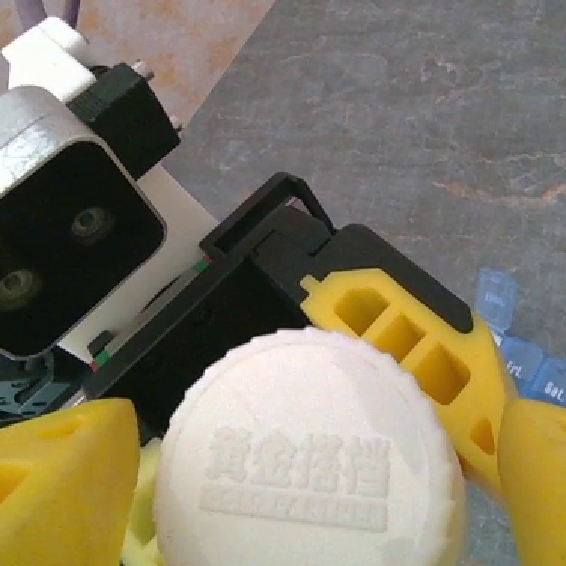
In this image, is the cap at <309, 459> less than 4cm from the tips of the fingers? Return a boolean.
true
